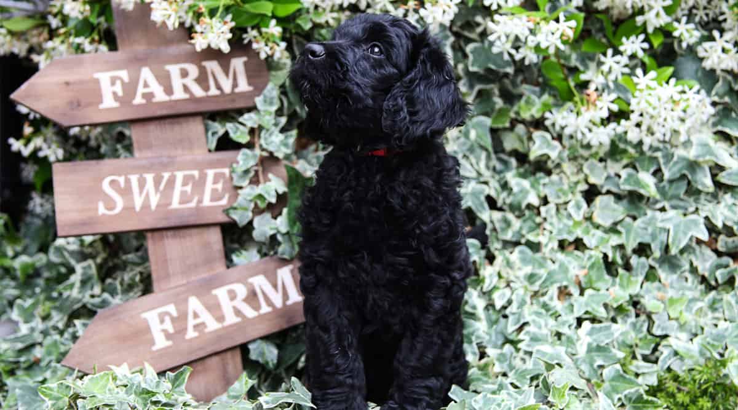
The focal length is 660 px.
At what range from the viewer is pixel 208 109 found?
2348mm

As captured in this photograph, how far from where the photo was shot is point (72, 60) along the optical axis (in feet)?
7.41

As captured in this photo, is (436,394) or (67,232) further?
(67,232)

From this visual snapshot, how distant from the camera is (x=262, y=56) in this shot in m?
2.29

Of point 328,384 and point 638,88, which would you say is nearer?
point 328,384

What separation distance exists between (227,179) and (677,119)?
1608mm

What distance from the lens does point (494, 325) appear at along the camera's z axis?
7.76 ft

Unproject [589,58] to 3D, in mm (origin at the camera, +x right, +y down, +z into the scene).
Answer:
(868, -576, 2584)

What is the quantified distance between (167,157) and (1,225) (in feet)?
4.34

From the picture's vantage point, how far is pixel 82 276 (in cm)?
268

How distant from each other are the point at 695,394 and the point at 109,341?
1894mm

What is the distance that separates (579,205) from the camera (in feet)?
8.38

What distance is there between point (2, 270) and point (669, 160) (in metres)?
2.96

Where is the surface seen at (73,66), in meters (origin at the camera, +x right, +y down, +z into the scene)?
(-1.01, -0.48, 2.25)

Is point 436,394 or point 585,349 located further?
point 585,349

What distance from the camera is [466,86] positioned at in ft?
8.64

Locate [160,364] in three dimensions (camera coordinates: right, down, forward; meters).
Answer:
(-0.68, 0.52, 2.14)

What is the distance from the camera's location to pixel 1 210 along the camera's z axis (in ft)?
10.7

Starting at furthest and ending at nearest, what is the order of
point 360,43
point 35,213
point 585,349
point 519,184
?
1. point 35,213
2. point 519,184
3. point 585,349
4. point 360,43

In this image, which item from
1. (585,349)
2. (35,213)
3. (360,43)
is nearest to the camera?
(360,43)

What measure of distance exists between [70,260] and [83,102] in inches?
34.1

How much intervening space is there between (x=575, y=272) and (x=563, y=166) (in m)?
0.44

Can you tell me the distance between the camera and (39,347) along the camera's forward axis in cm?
257
